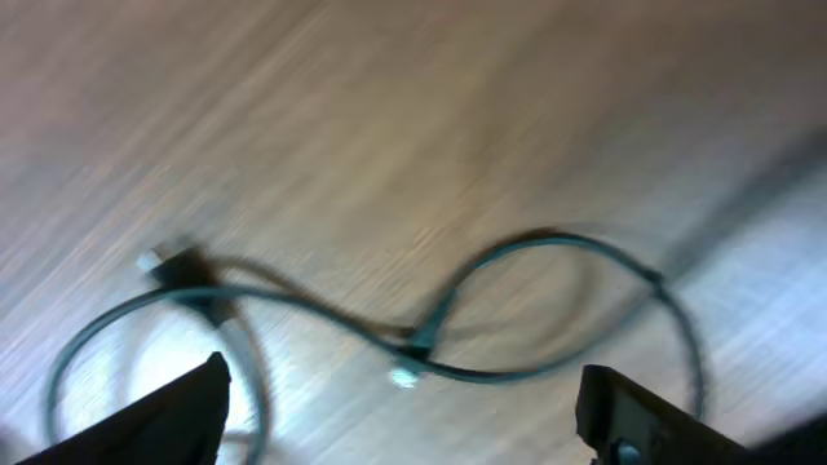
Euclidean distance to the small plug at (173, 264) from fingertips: 17.8 cm
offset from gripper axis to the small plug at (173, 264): 12.6 cm left, 3.6 cm down
